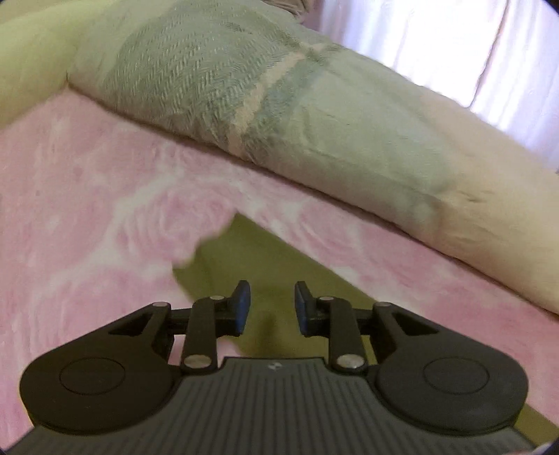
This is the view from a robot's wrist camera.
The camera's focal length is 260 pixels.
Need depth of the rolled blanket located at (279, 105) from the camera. 27.9 centimeters
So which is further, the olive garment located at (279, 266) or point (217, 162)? point (217, 162)
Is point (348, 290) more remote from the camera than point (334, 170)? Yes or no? no
